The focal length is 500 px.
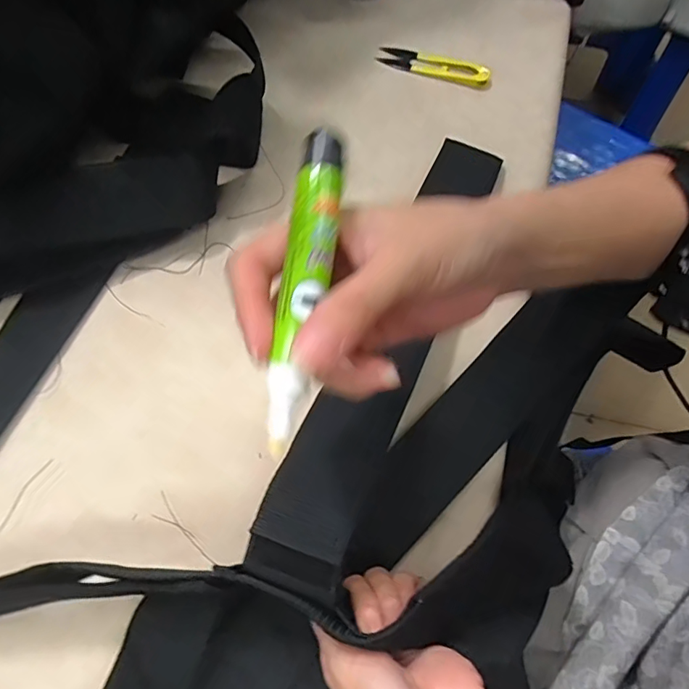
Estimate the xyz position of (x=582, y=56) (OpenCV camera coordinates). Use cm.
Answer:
(58.1, -70.4, 123.3)

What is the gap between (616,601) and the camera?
352mm

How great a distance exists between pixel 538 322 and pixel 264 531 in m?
0.216

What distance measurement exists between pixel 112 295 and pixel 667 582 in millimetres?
452

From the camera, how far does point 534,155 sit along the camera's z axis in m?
0.420

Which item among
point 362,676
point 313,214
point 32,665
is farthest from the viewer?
point 32,665

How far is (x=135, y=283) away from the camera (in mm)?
399

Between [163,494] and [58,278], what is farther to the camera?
[58,278]

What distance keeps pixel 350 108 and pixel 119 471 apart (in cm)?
35.2

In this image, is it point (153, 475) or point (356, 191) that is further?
point (356, 191)

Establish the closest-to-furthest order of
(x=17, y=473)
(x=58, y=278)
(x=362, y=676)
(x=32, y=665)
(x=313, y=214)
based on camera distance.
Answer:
(x=313, y=214)
(x=362, y=676)
(x=32, y=665)
(x=17, y=473)
(x=58, y=278)

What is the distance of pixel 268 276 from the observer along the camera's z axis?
0.618ft

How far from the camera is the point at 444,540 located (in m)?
0.330

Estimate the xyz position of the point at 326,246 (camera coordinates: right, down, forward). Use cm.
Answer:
(-0.7, -3.5, 17.8)

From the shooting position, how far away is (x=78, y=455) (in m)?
0.362

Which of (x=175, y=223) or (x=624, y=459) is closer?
(x=175, y=223)

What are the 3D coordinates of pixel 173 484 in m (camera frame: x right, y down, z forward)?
(-0.119, 0.098, 0.352)

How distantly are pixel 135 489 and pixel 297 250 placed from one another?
0.842ft

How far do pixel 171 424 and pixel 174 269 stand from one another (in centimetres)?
12.3

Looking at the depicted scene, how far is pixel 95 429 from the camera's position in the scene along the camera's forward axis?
366mm

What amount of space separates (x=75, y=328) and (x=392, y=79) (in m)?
0.344

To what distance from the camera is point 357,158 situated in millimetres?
430

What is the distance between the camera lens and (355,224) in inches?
7.72
